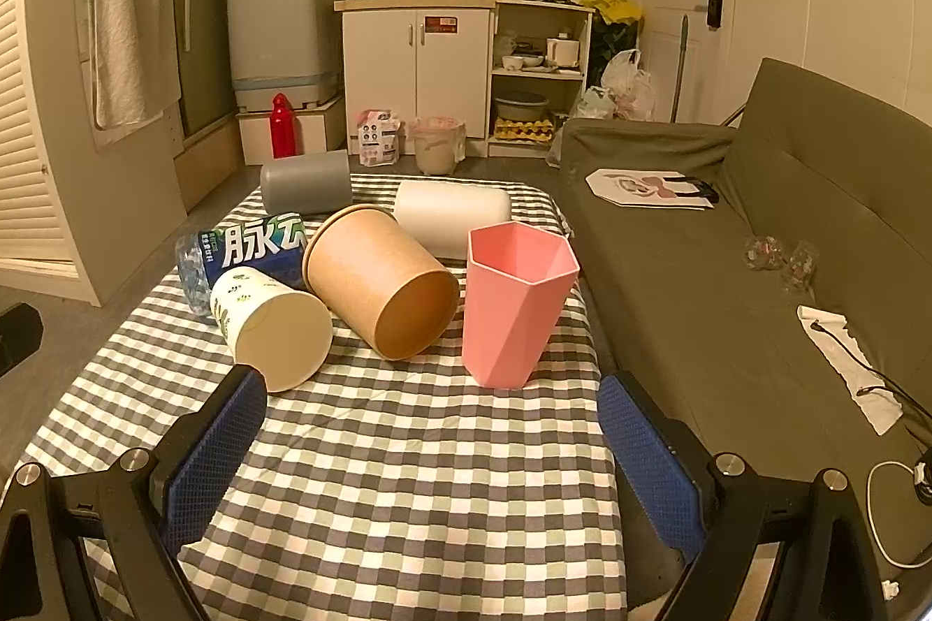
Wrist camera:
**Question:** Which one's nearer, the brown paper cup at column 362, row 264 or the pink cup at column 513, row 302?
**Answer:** The closer one is the pink cup.

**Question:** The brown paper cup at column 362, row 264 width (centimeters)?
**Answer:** 7 cm

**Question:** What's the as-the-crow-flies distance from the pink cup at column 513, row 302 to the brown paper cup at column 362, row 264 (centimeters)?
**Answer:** 10 cm or so.

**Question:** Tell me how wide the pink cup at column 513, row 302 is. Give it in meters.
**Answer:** It's about 0.06 m across.

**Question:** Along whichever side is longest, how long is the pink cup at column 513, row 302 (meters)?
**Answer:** 0.11 m, roughly.

